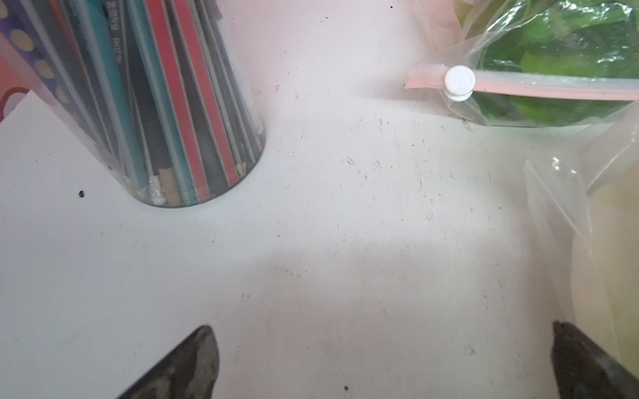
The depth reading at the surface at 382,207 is 19 cm.
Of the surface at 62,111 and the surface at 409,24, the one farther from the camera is the surface at 409,24.
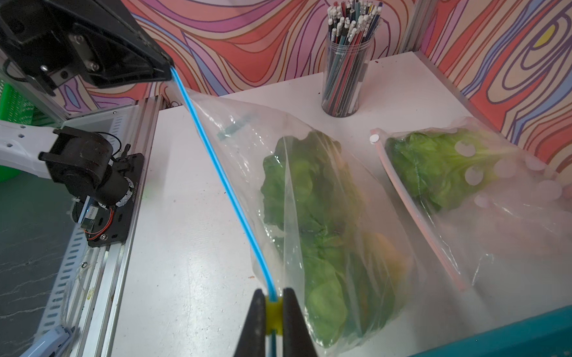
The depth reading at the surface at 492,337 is 21 cm.
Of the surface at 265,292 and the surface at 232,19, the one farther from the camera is the surface at 232,19.
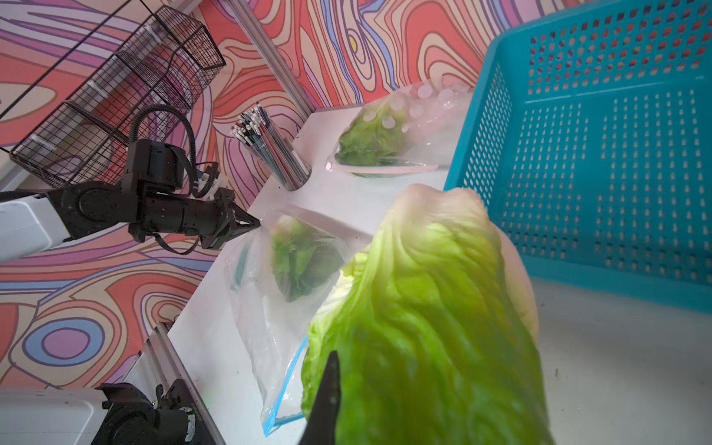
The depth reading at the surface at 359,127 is 46 cm.
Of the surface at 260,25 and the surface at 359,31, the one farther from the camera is the surface at 260,25.
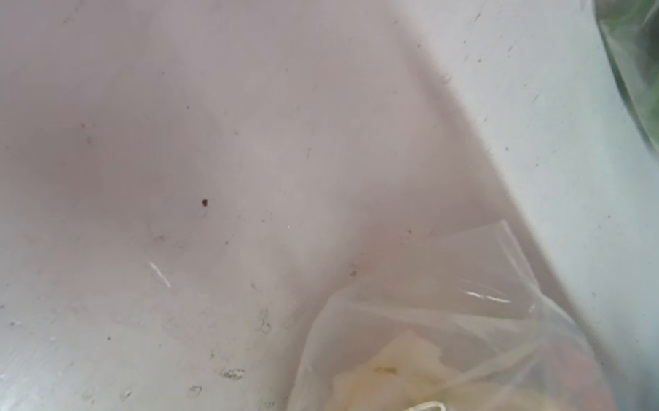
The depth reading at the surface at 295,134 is 13 cm.
